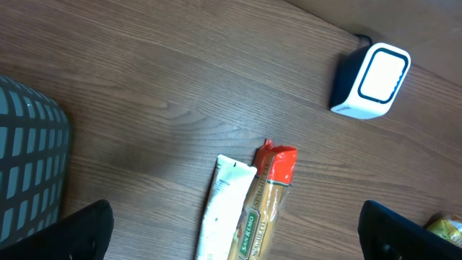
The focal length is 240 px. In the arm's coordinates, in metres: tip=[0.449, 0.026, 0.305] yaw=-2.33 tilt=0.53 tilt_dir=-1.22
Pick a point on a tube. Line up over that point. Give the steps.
Tube: at (234, 174)
Going straight down, the gripper lands at: (185, 153)
Gap right in the picture ~ 0.079 m
Gap up in the picture ~ -0.032 m
Picture right, in the arm's axes = (cos(yaw), sin(yaw)) = (cos(-2.33), sin(-2.33)) = (-0.688, -0.725)
Picture up, in the arm's axes = (-sin(yaw), cos(yaw)) = (0.725, -0.688)
Move = gap right * picture right + gap up * picture up = 0.079 * (-0.688, -0.725) + (-0.032) * (0.725, -0.688) = (-0.078, -0.035) m
New position = tip + move = (0.449, 0.026) + (-0.078, -0.035) = (0.371, -0.009) m
Distance to move = sqrt((-0.078)**2 + (-0.035)**2) = 0.085 m
Lined up already (within 0.02 m)? 0.085 >= 0.02, so no
